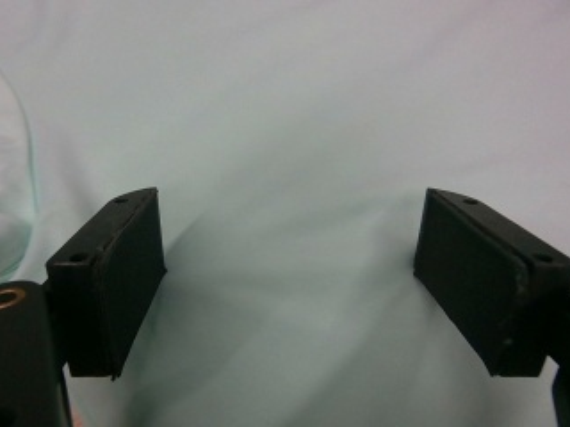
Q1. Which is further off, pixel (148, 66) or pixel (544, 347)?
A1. pixel (148, 66)

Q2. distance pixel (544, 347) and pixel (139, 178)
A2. 4.1 in

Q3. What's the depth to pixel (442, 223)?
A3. 3.4 in

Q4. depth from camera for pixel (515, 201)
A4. 4.6 in

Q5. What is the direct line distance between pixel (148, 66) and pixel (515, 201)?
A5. 5.0 in

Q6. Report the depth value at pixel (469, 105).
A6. 5.3 in

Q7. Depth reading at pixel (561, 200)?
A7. 4.7 in

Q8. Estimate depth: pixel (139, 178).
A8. 4.5 in

